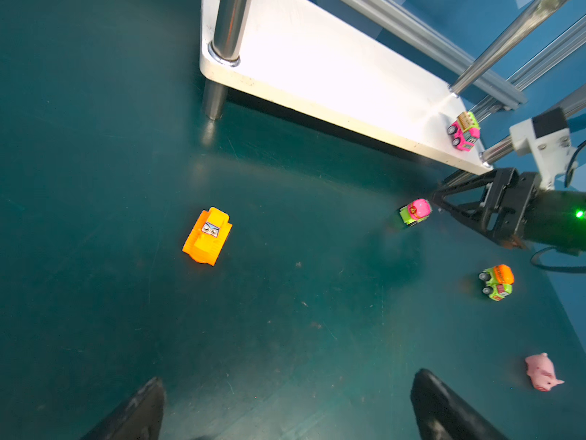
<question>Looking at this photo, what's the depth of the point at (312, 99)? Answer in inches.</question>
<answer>The range from the camera to the point at (312, 99) is 11.0 inches.</answer>
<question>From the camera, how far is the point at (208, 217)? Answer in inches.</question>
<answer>The point at (208, 217) appears at a camera distance of 7.9 inches.</answer>
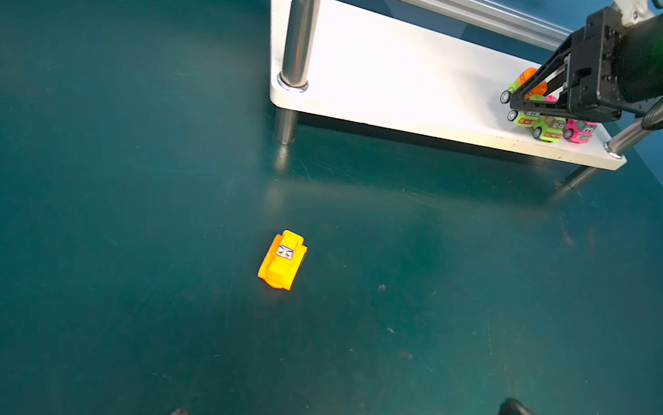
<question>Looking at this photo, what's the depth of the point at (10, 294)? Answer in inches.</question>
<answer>The range from the camera to the point at (10, 294) is 8.0 inches.</answer>
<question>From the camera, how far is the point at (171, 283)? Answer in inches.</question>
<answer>The point at (171, 283) appears at a camera distance of 9.2 inches.</answer>
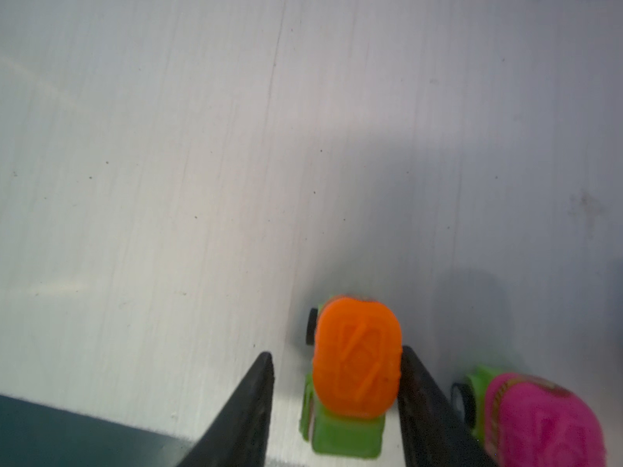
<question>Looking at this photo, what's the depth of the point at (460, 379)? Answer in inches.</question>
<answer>The range from the camera to the point at (460, 379) is 4.0 inches.</answer>
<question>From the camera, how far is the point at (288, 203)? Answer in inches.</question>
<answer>The point at (288, 203) appears at a camera distance of 4.6 inches.</answer>
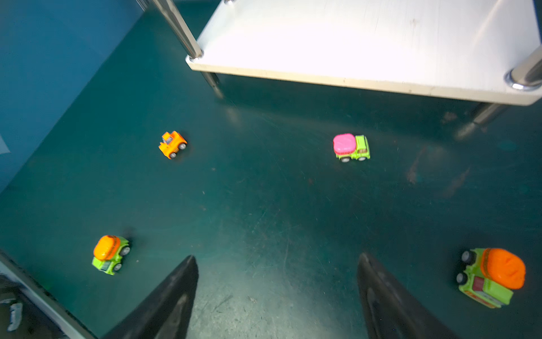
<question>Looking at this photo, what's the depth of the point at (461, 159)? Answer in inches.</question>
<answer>The range from the camera to the point at (461, 159) is 9.9 inches.</answer>
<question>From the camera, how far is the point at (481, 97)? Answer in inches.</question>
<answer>The point at (481, 97) appears at a camera distance of 8.8 inches.</answer>
